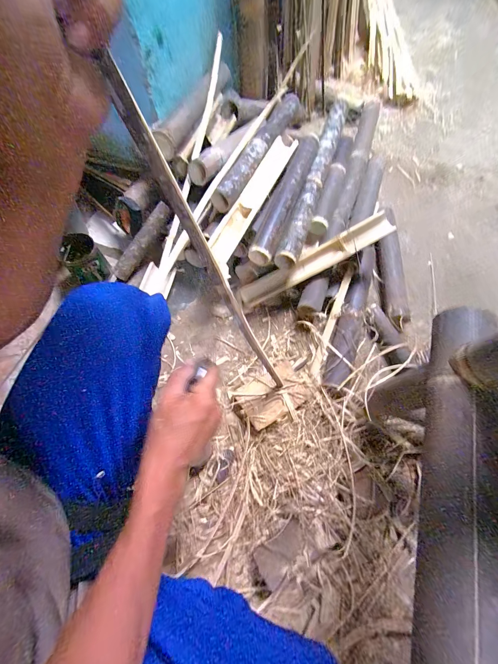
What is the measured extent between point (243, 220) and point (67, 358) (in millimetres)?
571

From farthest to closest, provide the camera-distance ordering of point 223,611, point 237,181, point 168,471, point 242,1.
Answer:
1. point 242,1
2. point 237,181
3. point 223,611
4. point 168,471

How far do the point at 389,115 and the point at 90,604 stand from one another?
66.32 inches

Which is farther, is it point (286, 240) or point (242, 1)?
point (242, 1)

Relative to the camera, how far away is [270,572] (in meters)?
0.513

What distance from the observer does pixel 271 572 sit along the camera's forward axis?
0.513 m

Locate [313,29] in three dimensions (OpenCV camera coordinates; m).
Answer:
(0.269, -1.260, 1.110)

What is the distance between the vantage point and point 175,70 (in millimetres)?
750

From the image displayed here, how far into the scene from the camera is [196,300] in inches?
32.49

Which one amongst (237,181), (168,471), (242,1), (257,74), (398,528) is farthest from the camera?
(257,74)

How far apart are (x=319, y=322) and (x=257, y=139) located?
0.553 metres

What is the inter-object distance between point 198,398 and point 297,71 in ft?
4.695

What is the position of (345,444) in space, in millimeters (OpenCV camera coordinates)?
(216, 251, 595)

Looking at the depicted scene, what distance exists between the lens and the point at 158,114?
2.774 feet

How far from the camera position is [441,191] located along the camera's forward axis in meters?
1.017

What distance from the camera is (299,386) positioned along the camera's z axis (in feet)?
2.210

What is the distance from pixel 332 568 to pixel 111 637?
1.532 ft

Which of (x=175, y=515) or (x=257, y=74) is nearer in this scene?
(x=175, y=515)

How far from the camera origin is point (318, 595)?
1.748ft

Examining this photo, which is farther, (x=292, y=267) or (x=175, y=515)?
(x=292, y=267)

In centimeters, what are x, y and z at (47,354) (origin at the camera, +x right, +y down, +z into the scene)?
(-23.6, 2.6, 31.2)

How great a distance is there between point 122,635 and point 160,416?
7.63 inches

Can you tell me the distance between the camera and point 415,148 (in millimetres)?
1089
